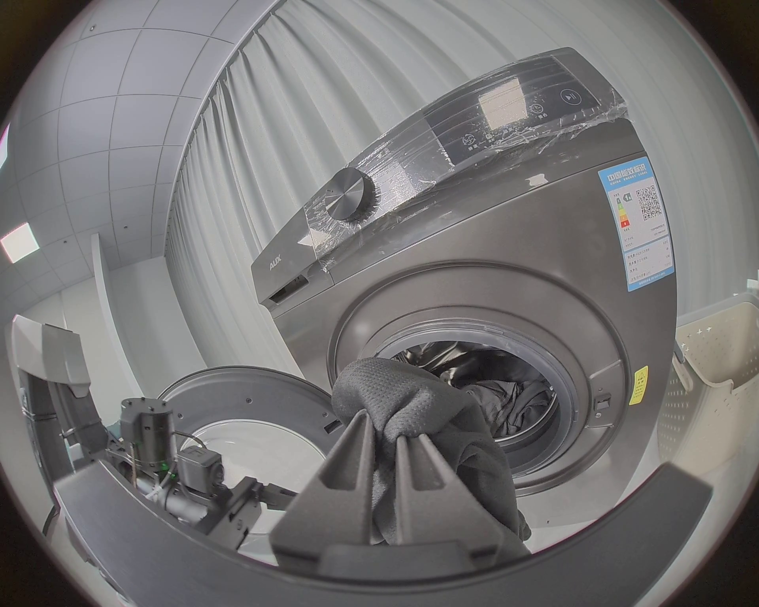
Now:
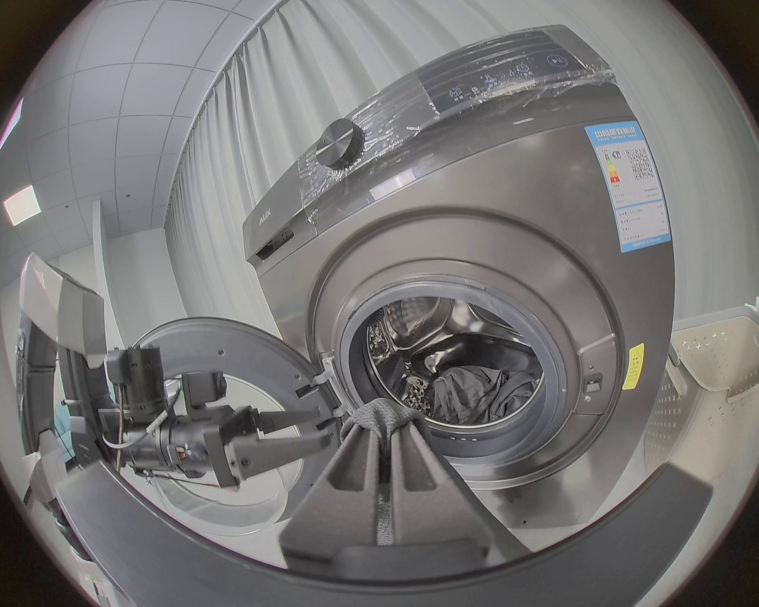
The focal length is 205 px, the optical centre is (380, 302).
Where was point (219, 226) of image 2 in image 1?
[220, 254]
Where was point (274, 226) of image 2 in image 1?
[287, 273]
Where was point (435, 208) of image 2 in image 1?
[452, 262]
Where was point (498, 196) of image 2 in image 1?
[513, 249]
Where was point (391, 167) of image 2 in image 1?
[407, 222]
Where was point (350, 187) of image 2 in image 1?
[364, 239]
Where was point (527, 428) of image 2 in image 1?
[545, 442]
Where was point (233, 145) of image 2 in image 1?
[226, 173]
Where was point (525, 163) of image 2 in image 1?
[539, 215]
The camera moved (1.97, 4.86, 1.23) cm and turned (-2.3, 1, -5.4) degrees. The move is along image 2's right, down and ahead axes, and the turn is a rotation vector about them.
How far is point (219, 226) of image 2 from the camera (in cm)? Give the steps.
Match in image 1: (220, 254)
Lens distortion: too large to triangulate
Depth by eye: about 140.2 cm
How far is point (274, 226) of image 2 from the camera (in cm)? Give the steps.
Match in image 1: (287, 273)
Lens distortion: too large to triangulate
Depth by eye: about 29.3 cm
